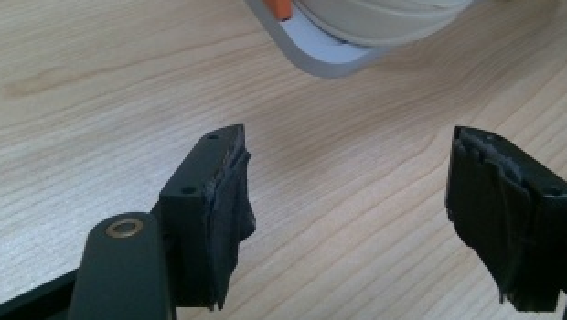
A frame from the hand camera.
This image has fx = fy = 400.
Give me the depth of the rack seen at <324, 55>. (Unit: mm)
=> 170
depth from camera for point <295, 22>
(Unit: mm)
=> 172
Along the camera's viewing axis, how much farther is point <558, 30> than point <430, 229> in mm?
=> 62
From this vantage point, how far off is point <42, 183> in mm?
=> 141
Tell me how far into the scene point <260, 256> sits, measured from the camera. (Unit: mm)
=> 149
